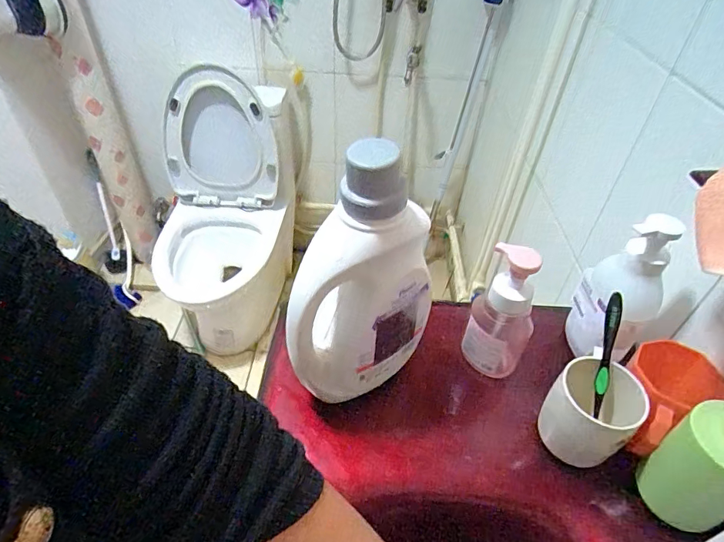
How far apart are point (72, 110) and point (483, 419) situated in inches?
56.68

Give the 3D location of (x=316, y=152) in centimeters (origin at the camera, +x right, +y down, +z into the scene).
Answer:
(-15.5, -41.0, 152.5)

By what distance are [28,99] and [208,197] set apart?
1.783 feet

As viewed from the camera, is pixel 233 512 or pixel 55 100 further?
pixel 55 100

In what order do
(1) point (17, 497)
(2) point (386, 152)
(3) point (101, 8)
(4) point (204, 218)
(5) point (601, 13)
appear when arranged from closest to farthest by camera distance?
(1) point (17, 497)
(2) point (386, 152)
(5) point (601, 13)
(3) point (101, 8)
(4) point (204, 218)

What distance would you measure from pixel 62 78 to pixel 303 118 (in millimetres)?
690

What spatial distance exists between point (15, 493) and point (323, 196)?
1523mm

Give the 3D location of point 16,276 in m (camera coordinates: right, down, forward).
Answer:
(-0.170, 0.003, 0.218)

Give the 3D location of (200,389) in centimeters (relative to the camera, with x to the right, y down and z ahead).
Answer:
(-9.5, 7.0, 26.1)

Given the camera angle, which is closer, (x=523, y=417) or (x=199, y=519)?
(x=199, y=519)

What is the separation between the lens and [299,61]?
4.342 ft

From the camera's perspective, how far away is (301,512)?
0.265m

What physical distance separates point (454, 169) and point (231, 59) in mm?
847

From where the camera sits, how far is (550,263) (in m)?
1.208

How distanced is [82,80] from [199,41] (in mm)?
358

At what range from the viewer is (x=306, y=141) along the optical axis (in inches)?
59.64

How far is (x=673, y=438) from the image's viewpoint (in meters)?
0.411

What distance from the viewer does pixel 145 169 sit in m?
1.525

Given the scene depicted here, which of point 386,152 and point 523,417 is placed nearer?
point 386,152

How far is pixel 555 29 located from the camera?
98.3cm

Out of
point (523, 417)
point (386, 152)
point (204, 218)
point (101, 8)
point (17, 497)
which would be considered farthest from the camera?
point (204, 218)

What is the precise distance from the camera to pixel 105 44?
1.292m

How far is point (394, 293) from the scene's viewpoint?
0.444 m
